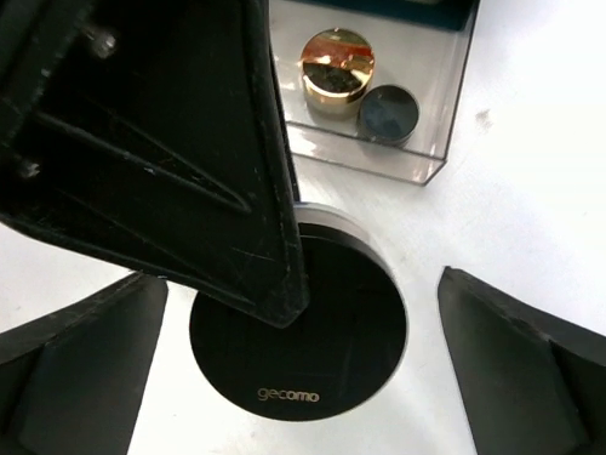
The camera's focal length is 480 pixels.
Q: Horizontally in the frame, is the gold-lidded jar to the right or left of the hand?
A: right
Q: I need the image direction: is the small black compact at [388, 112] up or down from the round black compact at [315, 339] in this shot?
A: up
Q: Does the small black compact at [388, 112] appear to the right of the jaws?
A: yes
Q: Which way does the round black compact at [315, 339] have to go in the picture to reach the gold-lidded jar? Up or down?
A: up
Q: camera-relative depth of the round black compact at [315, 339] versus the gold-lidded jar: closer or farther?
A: closer
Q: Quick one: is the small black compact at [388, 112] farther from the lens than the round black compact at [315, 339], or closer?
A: farther
